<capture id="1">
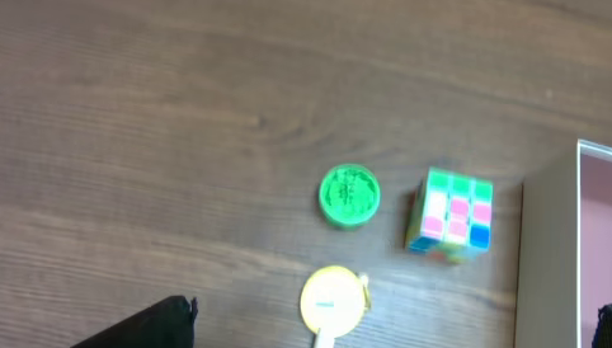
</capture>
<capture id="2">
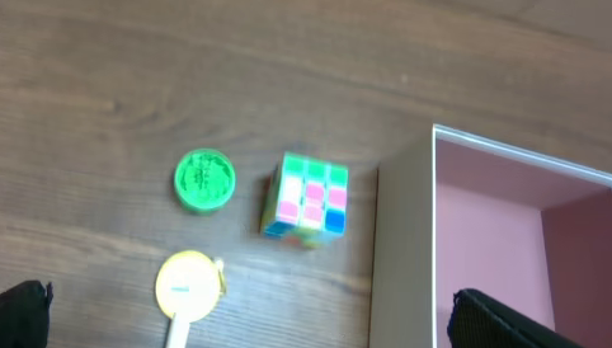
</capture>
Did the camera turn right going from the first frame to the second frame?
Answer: yes
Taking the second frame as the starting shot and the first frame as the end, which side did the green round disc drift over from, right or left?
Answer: left
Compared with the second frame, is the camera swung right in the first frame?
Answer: no
